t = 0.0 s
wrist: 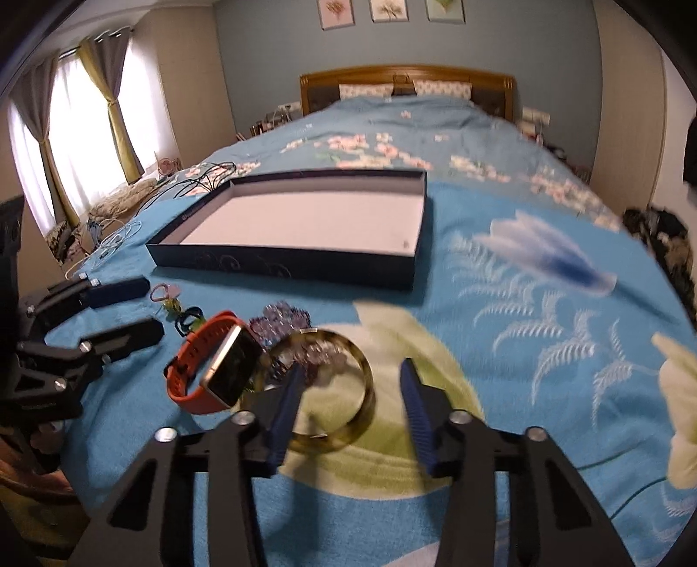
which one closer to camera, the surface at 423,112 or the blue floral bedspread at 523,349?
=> The blue floral bedspread at 523,349
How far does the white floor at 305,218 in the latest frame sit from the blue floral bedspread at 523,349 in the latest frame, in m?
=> 0.248 metres
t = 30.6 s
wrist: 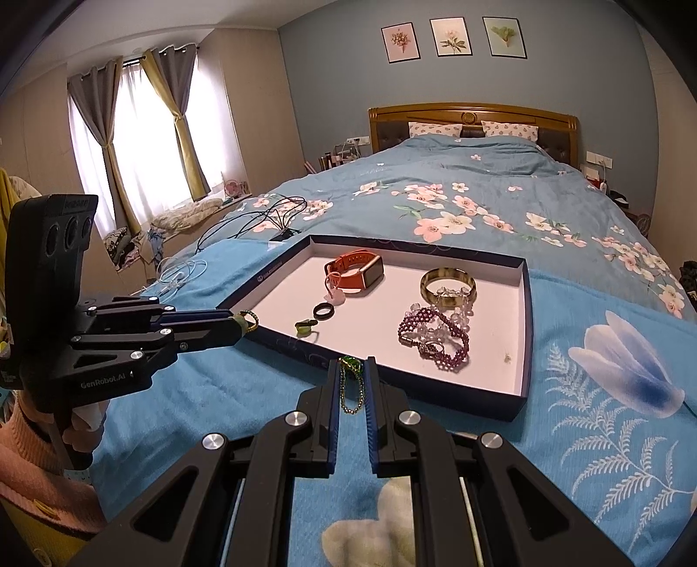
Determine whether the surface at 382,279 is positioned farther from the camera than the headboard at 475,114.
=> No
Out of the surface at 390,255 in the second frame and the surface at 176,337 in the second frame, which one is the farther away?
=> The surface at 390,255 in the second frame
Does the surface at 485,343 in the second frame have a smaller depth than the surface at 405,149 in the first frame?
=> Yes
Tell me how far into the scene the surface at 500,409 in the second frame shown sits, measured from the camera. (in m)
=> 0.145 metres
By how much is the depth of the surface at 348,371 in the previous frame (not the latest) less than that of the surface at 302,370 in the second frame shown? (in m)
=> 0.076 metres
